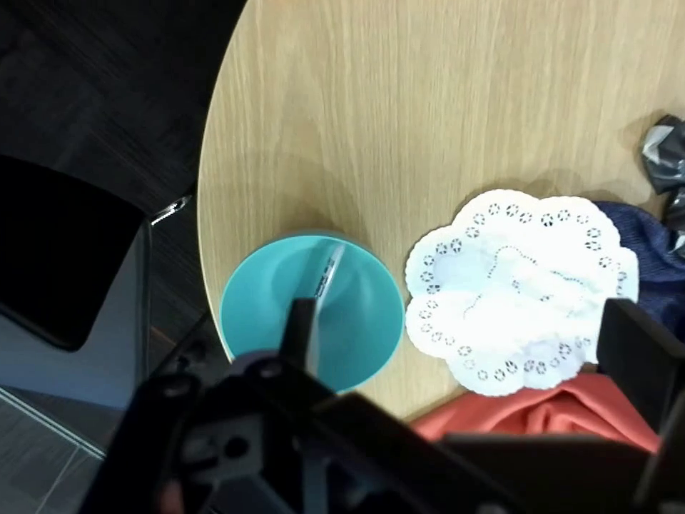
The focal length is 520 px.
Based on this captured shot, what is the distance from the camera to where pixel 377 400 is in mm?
620

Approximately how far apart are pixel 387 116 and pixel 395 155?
0.038 meters

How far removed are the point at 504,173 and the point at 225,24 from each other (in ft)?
2.760

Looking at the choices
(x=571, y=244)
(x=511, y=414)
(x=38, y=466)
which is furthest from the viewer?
(x=38, y=466)

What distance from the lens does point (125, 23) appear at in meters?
1.103

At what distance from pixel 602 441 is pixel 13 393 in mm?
1637

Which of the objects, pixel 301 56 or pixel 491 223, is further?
pixel 491 223

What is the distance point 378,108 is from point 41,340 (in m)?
0.375

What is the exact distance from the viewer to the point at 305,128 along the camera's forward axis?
1.581 ft

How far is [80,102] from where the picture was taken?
1.160 meters

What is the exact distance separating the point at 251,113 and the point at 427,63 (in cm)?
16.3

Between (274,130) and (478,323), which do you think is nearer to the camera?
(274,130)

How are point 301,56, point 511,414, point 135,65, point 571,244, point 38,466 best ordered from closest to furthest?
point 301,56, point 571,244, point 511,414, point 135,65, point 38,466

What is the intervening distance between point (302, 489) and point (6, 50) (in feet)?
4.279

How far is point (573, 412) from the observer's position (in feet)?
1.880

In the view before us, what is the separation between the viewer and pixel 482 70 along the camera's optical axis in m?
0.465

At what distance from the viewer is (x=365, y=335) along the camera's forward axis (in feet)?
1.773

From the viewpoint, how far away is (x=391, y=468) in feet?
0.262

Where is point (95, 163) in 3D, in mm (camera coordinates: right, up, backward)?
(-562, 214, -1214)

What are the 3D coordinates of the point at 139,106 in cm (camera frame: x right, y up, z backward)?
(-44.6, 33.1, -117.1)

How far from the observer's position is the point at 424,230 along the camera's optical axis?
0.526m

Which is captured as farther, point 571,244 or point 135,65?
point 135,65

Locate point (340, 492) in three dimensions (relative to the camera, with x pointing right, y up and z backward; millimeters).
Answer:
(0, -45, -100)
